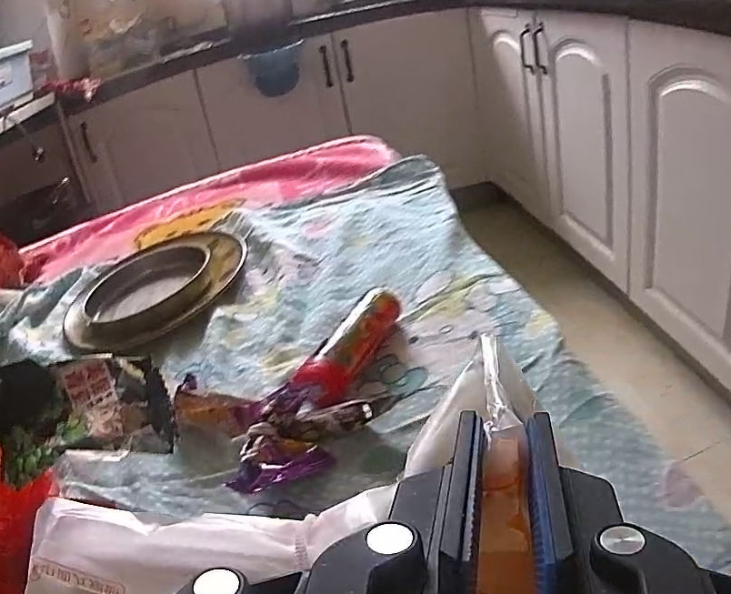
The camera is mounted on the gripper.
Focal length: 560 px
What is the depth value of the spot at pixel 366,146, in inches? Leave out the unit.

31.2

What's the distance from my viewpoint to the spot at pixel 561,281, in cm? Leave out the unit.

136.4

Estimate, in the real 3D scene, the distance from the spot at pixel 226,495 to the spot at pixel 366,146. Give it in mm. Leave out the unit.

600

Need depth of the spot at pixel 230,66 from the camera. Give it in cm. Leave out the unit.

150.2

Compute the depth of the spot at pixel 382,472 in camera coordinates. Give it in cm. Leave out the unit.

28.5

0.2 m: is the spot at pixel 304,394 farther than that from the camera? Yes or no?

yes

